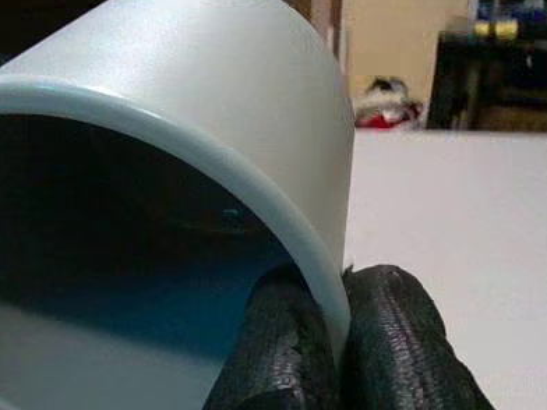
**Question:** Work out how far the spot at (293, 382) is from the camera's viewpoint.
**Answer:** Roughly 6.1 cm.

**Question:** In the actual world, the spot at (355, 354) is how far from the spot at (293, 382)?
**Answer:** Roughly 1.5 cm.

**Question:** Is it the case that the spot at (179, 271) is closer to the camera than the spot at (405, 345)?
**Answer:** Nope.

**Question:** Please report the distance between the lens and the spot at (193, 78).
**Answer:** Roughly 8.3 cm.

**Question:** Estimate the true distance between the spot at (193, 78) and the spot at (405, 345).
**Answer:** Roughly 4.7 cm.

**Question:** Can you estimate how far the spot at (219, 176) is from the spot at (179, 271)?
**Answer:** Roughly 7.6 cm.

